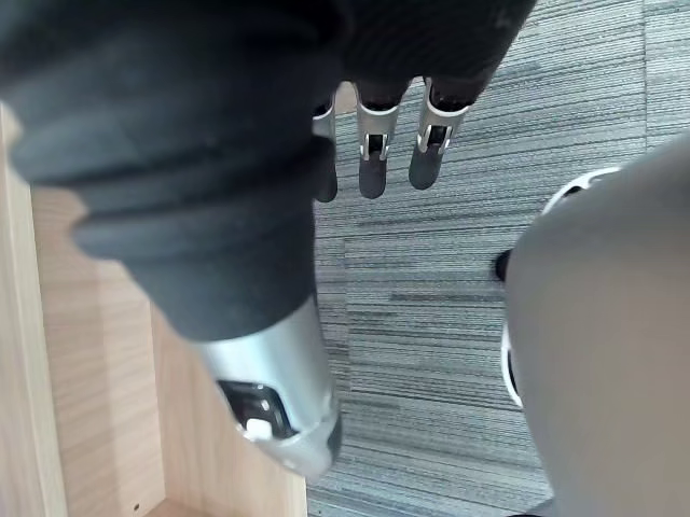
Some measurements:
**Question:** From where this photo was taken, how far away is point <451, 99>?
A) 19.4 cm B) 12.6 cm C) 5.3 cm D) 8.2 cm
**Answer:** B) 12.6 cm

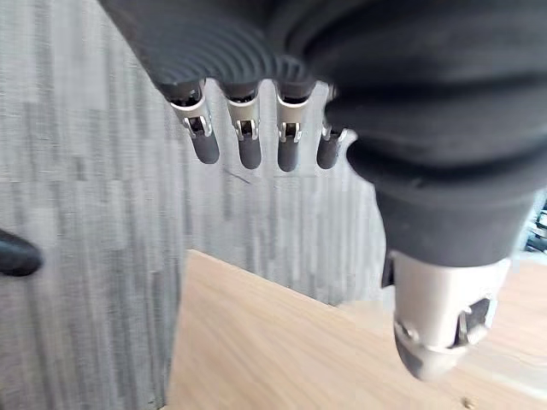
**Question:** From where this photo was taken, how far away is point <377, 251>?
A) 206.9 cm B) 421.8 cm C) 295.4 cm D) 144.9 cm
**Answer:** D) 144.9 cm

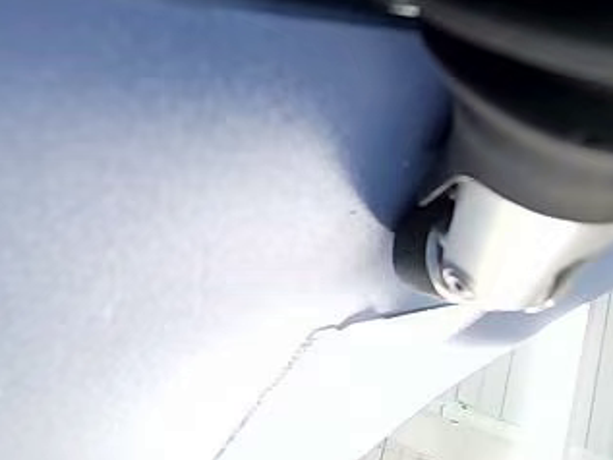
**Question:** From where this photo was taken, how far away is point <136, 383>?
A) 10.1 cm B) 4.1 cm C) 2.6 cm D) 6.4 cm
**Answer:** A) 10.1 cm

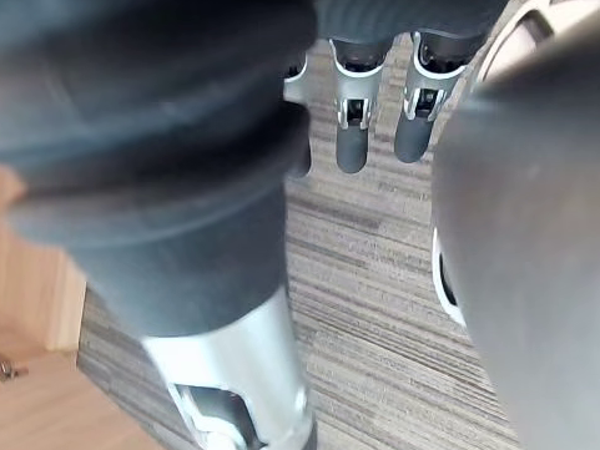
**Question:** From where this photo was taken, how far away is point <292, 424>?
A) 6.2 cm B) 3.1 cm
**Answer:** A) 6.2 cm

